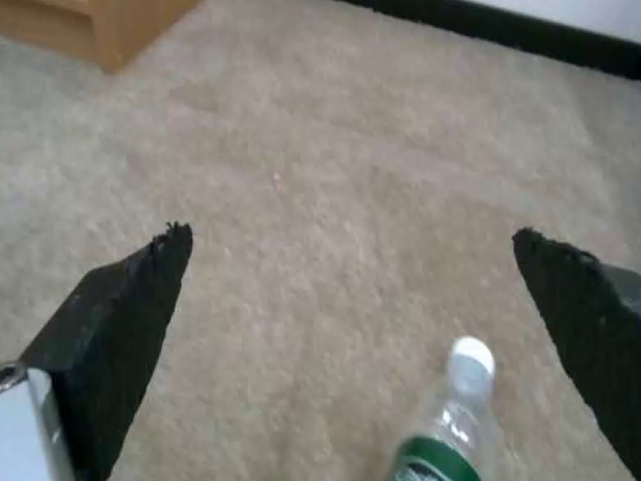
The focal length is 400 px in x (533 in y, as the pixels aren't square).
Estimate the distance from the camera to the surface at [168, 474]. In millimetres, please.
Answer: About 264 millimeters.
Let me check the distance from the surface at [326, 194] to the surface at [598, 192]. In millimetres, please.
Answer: About 360 millimeters.
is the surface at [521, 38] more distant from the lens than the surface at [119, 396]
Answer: Yes.
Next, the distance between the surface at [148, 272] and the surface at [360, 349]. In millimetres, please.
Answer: About 262 millimeters.
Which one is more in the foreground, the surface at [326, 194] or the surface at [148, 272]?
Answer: The surface at [148, 272].
